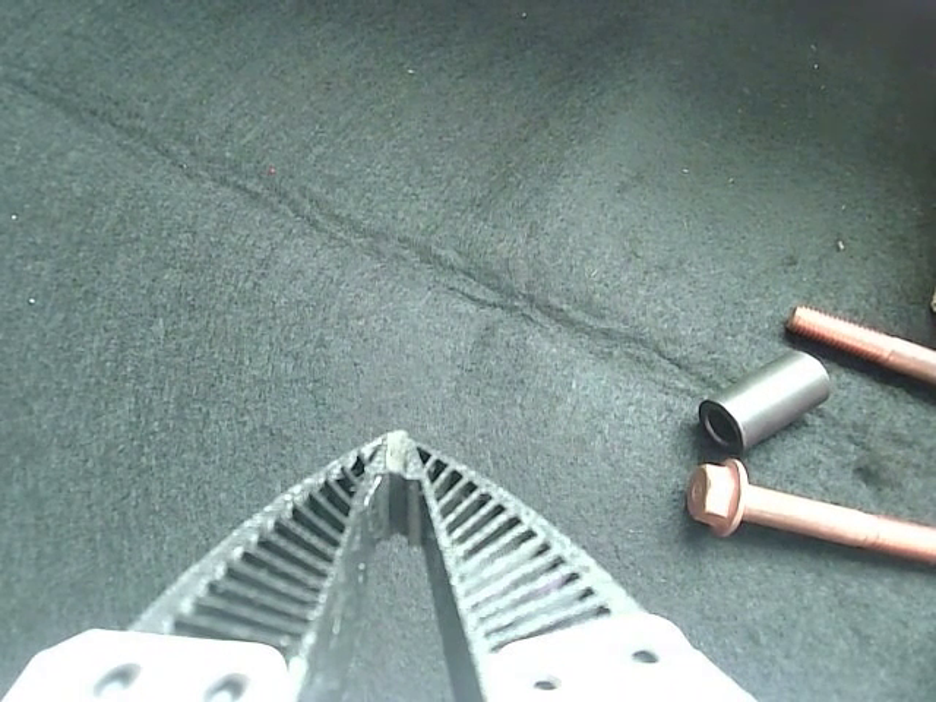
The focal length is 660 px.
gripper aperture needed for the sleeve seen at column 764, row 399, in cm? ~1.6 centimetres
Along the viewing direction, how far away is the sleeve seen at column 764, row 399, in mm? ~182 millimetres
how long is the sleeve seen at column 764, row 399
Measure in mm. ~37 millimetres
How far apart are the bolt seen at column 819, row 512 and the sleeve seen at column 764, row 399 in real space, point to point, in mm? ~32 millimetres
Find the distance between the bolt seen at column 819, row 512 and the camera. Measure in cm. ~17.2 centimetres
